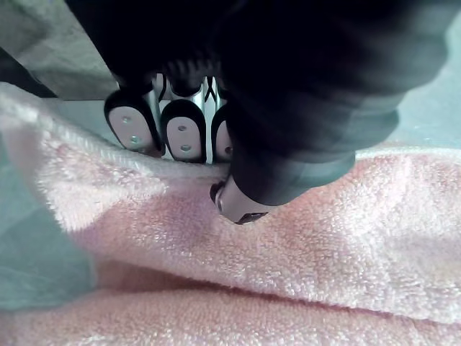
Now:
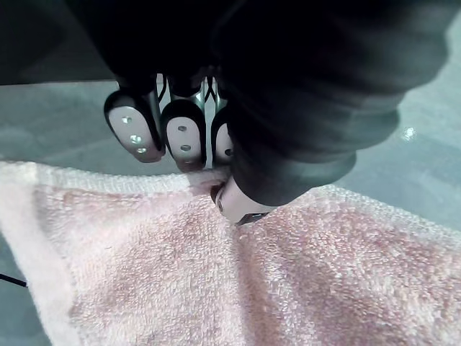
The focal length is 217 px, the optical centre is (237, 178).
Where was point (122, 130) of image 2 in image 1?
on the gripper
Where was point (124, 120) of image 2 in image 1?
on the gripper
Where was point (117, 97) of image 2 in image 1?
on the gripper
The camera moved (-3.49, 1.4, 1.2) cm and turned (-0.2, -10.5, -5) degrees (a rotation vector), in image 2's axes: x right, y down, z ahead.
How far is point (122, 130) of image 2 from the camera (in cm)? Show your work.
In image 1: it moves with the camera, so can't triangulate
Depth by eye ≈ 9.5 cm
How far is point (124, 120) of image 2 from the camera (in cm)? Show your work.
In image 1: it moves with the camera, so can't triangulate
Depth by eye ≈ 9.1 cm
